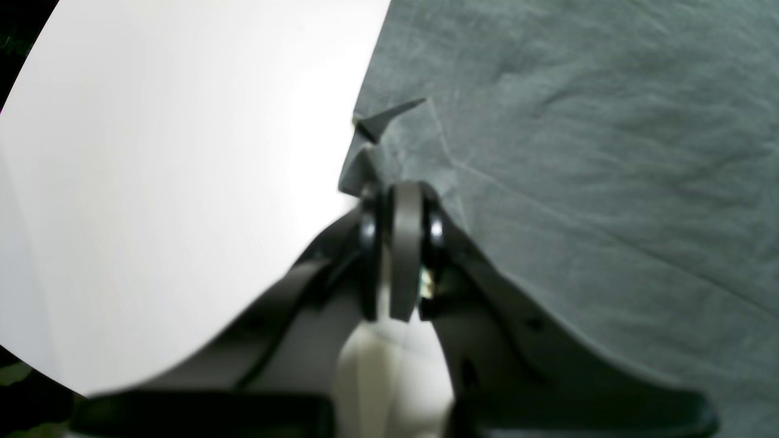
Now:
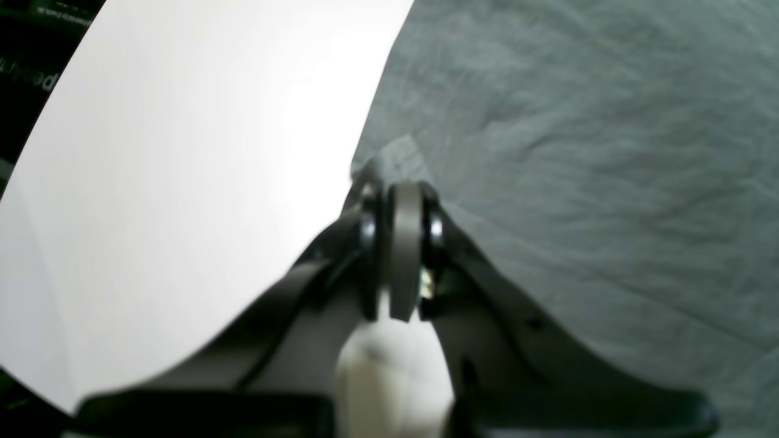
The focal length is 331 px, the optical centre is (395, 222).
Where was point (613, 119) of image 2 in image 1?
[635, 73]
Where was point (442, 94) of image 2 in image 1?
[451, 41]
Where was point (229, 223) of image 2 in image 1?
[215, 183]
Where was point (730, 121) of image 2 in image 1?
[756, 79]
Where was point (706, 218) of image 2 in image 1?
[731, 180]
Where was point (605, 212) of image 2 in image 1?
[626, 173]
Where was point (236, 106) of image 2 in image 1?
[220, 52]
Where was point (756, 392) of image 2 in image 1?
[776, 361]
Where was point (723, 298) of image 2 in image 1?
[746, 265]
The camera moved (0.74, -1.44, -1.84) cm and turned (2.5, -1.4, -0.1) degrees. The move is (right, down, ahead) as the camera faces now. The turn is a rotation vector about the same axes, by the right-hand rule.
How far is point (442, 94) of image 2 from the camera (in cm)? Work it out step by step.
Same point in image 1: (451, 41)
Lens distortion: small
Corrected for the turn = (451, 41) rotated by (-2.5, 1.4, 0.1) degrees = (458, 59)
Shift in y = 59 − 94 = -35 px
Pixels from centre = 59 − 222 = -163 px
Depth = (focal length × move down − pixels from centre × move ahead) ÷ shift = (331 × (-1.44) − (-163) × (-1.84)) ÷ (-35) = (-476.64 − 299.92) ÷ (-35) = -776.56 ÷ (-35) = 22.2 cm
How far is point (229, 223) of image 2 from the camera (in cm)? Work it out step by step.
Same point in image 1: (215, 183)
Lens distortion: small
Corrected for the turn = (215, 183) rotated by (-2.5, 1.4, 0.1) degrees = (226, 198)
Shift in y = 198 − 223 = -25 px
Pixels from centre = 198 − 222 = -24 px
Depth = (focal length × move down − pixels from centre × move ahead) ÷ shift = (331 × (-1.44) − (-24) × (-1.84)) ÷ (-25) = (-476.64 − 44.16) ÷ (-25) = -520.8 ÷ (-25) = 20.8 cm
